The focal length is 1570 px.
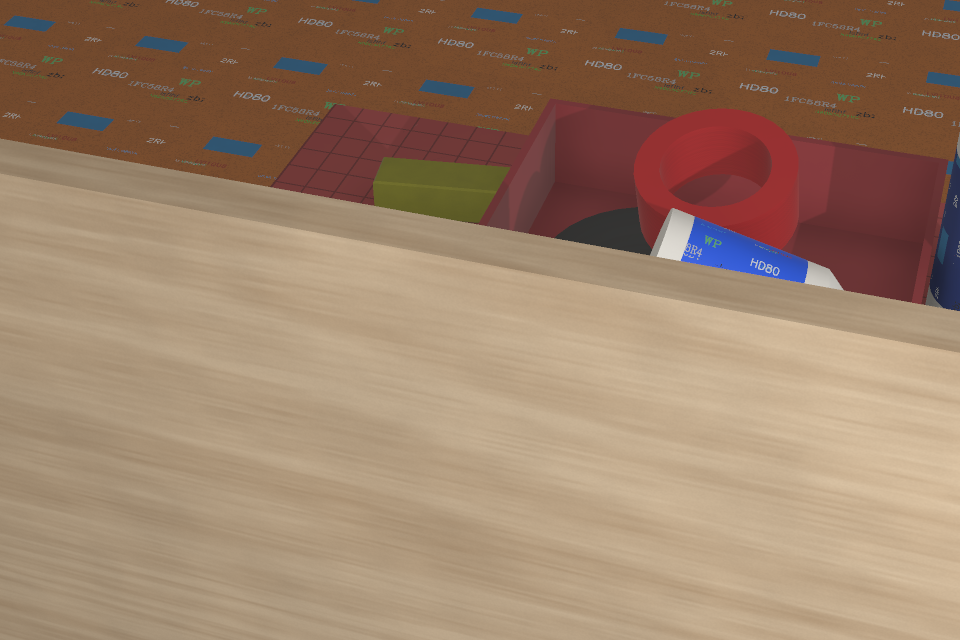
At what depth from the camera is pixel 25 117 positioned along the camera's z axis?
314.0 centimetres

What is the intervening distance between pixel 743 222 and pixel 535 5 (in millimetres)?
2504

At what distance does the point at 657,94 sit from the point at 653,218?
2.138 metres

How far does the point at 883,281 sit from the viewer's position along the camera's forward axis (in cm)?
114.2

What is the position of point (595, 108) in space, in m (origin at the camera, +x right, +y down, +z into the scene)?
(0.088, -0.162, 1.200)

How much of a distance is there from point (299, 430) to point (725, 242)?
481mm

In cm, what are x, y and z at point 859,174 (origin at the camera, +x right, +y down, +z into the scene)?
(28.0, -10.7, 115.9)

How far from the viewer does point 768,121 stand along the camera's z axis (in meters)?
1.090

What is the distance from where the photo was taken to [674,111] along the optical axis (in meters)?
3.104

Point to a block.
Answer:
(437, 187)

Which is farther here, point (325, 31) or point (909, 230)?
point (325, 31)

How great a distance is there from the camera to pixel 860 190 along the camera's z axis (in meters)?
1.167

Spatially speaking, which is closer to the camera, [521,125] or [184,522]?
[184,522]

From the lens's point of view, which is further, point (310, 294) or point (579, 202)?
point (579, 202)

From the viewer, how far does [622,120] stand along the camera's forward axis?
119.7 cm

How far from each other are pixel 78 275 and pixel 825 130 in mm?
2621

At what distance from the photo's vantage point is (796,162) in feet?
3.483

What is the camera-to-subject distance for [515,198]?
1.145 metres
